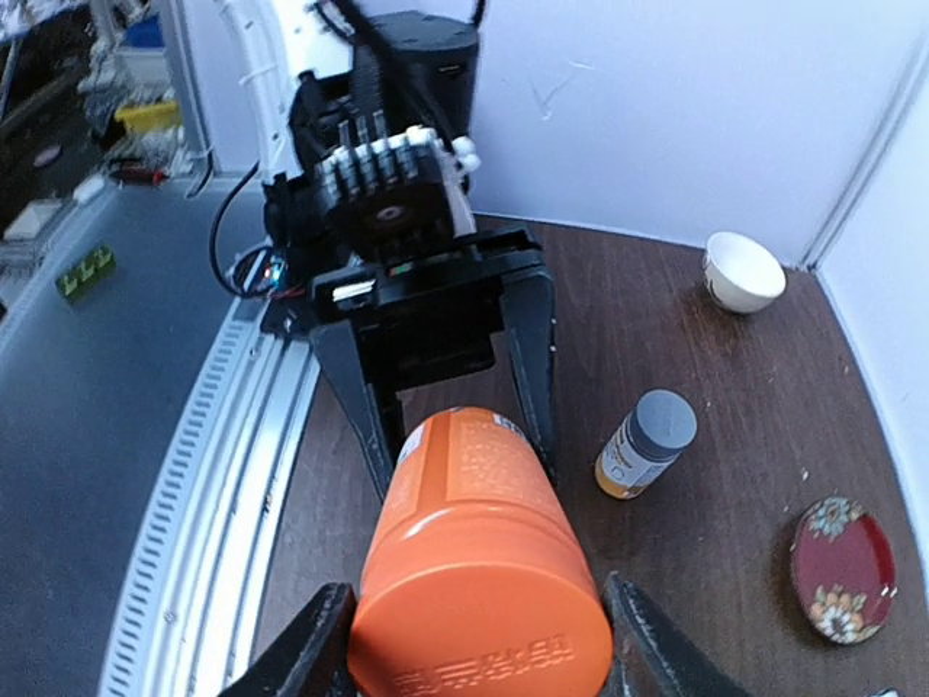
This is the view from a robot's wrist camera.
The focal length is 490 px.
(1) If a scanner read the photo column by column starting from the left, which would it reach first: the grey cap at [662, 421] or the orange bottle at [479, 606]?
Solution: The orange bottle.
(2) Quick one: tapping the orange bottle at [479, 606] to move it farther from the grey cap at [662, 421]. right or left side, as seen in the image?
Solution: Right.
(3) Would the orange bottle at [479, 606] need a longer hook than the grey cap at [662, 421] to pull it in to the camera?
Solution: No.
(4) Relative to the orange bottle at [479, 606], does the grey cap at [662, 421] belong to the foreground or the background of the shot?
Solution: The background.
